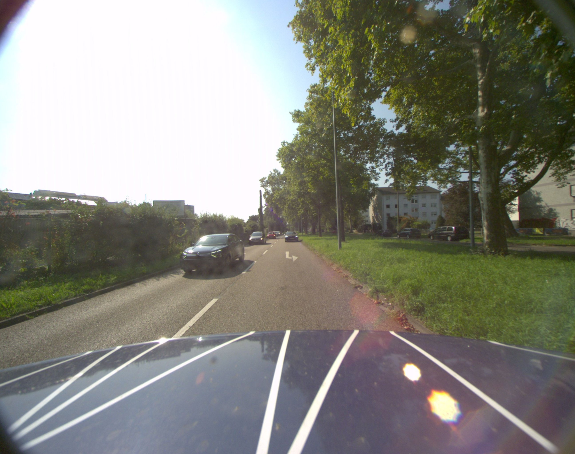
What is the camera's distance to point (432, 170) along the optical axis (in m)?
27.3

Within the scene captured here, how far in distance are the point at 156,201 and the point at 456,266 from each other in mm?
24664

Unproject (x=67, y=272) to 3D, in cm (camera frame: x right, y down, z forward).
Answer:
(-750, 145, 684)

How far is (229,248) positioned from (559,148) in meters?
28.7

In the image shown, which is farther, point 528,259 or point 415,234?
point 415,234

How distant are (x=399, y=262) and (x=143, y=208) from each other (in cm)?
1214

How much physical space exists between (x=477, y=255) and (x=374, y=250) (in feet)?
12.6

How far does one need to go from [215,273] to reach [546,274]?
976cm

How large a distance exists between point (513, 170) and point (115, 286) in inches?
1232

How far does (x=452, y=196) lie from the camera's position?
108 ft

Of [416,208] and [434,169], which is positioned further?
[416,208]

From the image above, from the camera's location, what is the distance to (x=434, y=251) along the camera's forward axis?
10.2 metres

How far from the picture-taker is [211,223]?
16962mm

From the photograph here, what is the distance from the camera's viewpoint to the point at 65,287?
19.9 ft

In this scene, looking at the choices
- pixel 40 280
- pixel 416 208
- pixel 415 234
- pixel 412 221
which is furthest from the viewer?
pixel 416 208

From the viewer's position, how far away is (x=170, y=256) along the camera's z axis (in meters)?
12.2

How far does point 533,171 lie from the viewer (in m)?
22.0

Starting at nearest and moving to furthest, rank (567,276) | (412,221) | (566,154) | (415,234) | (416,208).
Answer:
(567,276) < (566,154) < (415,234) < (412,221) < (416,208)

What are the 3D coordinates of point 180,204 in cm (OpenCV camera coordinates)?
(-1160, -263, 2158)

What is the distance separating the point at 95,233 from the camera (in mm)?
8173

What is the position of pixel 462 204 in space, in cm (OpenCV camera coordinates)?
(2648, -371, 3069)

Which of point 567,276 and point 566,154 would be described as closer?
point 567,276

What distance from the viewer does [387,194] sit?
64810mm
